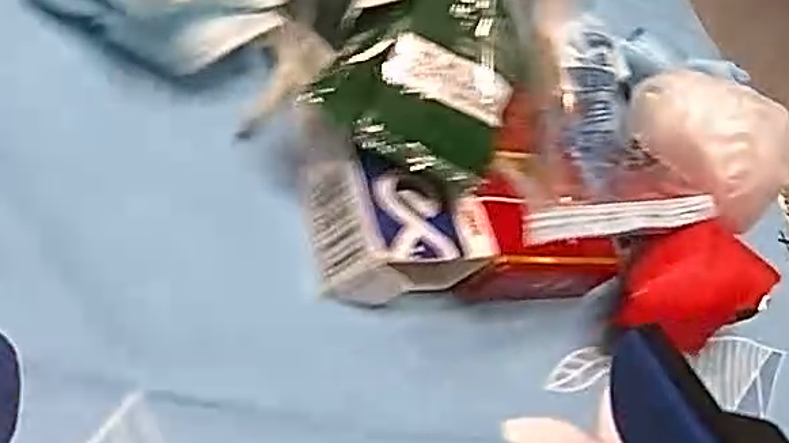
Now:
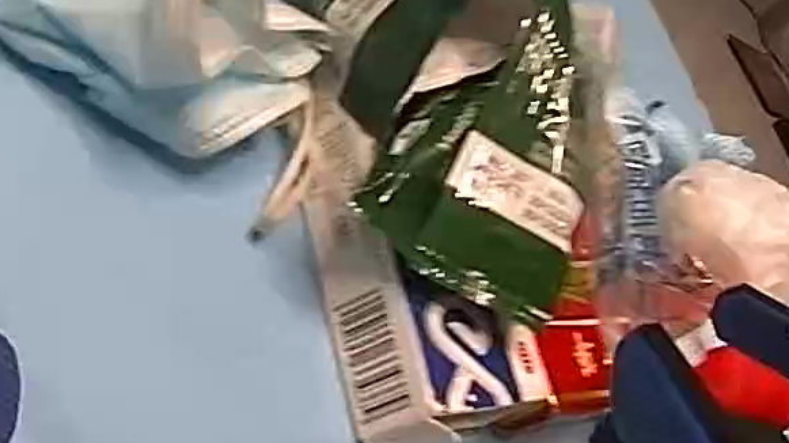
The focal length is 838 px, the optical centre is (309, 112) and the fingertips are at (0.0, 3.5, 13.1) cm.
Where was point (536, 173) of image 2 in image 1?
[465, 63]
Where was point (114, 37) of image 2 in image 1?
out of view
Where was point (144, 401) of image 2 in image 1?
[142, 252]
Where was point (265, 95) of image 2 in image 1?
[242, 22]
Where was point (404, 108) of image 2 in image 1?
[352, 21]
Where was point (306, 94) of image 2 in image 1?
[281, 21]
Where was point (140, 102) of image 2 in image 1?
[137, 32]
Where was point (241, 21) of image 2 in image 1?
out of view
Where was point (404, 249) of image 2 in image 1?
[353, 130]
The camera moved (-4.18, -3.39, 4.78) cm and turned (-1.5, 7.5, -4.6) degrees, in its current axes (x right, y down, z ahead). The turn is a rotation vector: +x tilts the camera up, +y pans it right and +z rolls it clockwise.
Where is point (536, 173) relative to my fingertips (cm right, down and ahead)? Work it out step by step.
Same point in image 1: (465, 63)
Lens distortion: small
With the camera's turn undone = (465, 63) rotated by (1.5, -7.5, 4.6) degrees = (358, 50)
Disparity in x = 358 - 536 = -178 px
Pixels from centre = 358 - 309 = 49 px
Depth = (focal length × move right - pixels from centre × move ahead) / disparity = (838 × (-4.18) - 49 × 4.78) / (-178) = (-3502.84 - 234.22) / (-178) = -3737.06 / (-178) = 21.0 cm
Right of the camera ≈ 5.9 cm
Down from the camera ≈ 1.6 cm
From the fingertips = (right, down, depth) - fingertips = (5.9, 1.6, 21.0) - (0.0, 3.5, 13.1) = (5.9, -1.9, 7.9) cm
Between the fingers? no
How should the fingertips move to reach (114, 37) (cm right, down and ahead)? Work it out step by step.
Same point in image 1: out of view, so can't triangulate
Depth ≈ 18.8 cm
Right of the camera = (x - centre x) × depth / focal length = (114 - 309) × 18.8 / 838 = -4.4 cm
Down from the camera = (y - centre y) × depth / focal length = (37 - 112) × 18.8 / 838 = -1.7 cm
From the fingertips = (right, down, depth) - fingertips = (-4.4, -1.7, 18.8) - (0.0, 3.5, 13.1) = (-4.4, -5.2, 5.7) cm
Between the fingers? no
